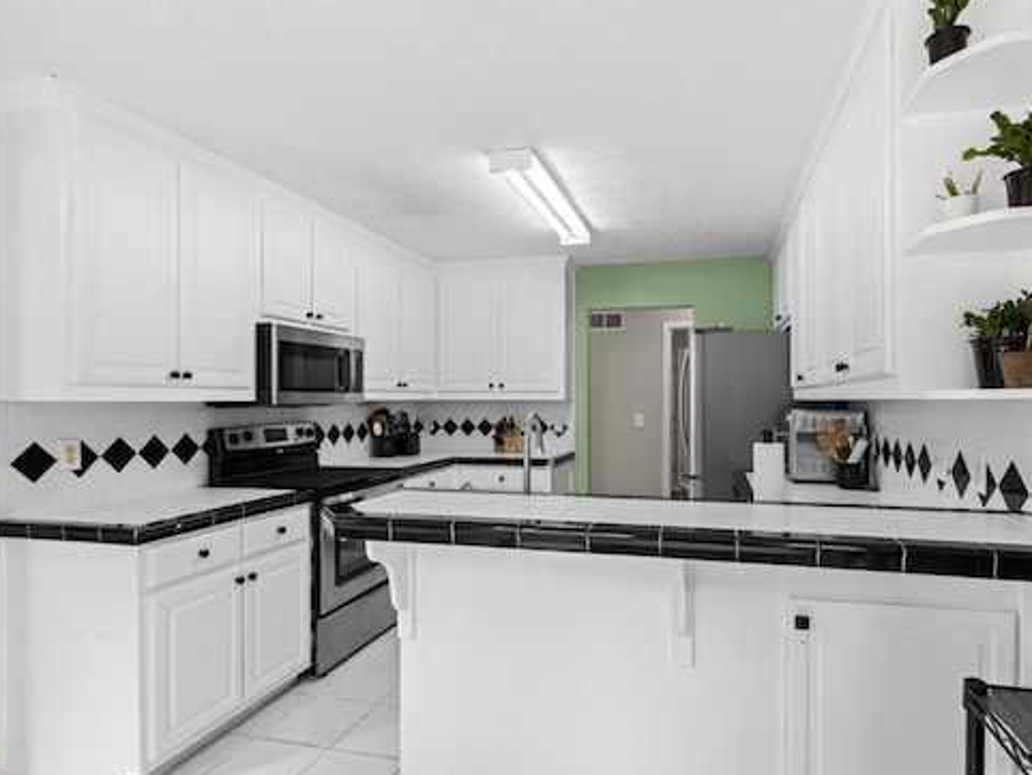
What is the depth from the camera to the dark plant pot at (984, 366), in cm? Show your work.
Edges: (981, 337), (990, 389)
Real span parallel to the image plane ~ 12.3 cm
Span in the image = sqrt((990 - 981)**2 + (389 - 337)**2) = 53 px
Focal length ~ 620 px
Distance from the camera = focal length * real span / span in the image = 620 * 12.3 / 53 = 143.9 cm
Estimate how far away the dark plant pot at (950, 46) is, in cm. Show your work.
Edges: (926, 51), (970, 29)
Real span parallel to the image plane ~ 10.9 cm
Span in the image = sqrt((970 - 926)**2 + (51 - 29)**2) = 49 px
Distance from the camera = focal length * real span / span in the image = 620 * 10.9 / 49 = 137.9 cm
